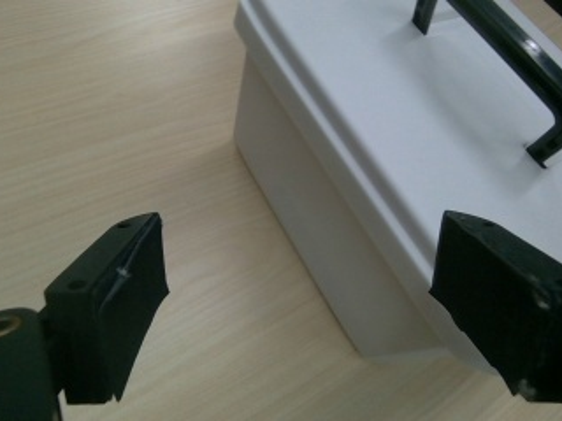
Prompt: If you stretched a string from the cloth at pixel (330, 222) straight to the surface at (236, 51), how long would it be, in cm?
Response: No cloth in view, so I can't say.

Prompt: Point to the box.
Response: (381, 113)

